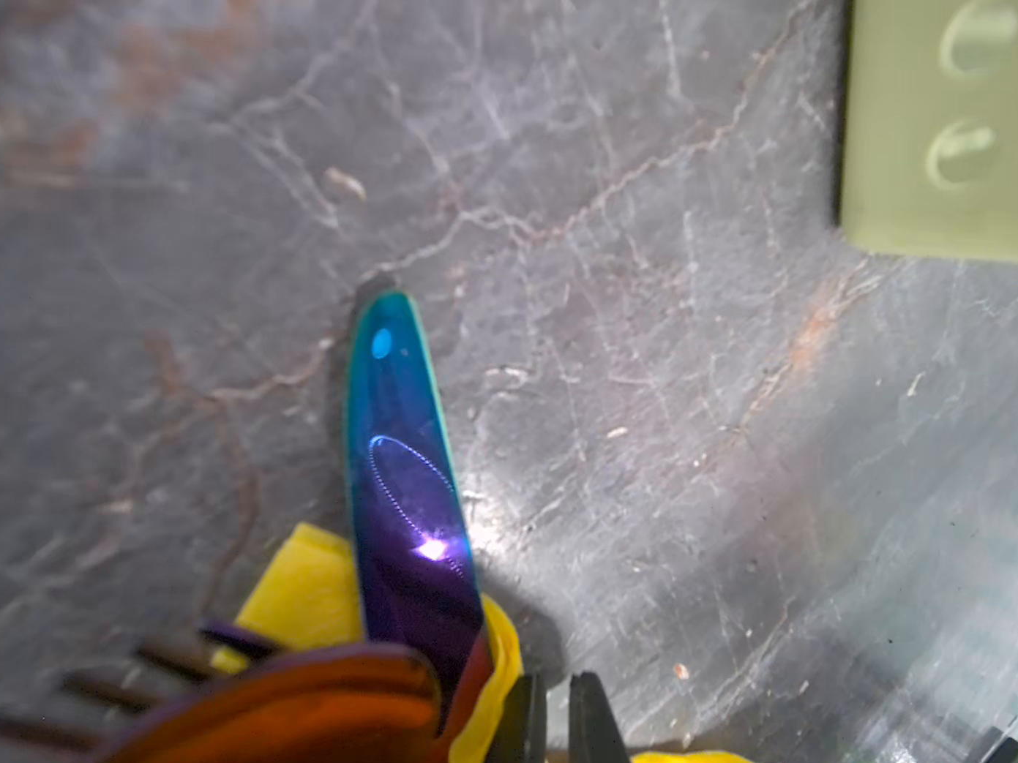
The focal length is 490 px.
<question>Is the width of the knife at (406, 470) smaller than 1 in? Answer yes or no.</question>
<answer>Yes</answer>
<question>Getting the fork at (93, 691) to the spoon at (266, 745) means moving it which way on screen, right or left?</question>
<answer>Right</answer>
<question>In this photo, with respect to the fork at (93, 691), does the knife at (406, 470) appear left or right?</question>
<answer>Right</answer>
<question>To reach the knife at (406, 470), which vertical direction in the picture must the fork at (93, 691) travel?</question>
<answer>Up</answer>
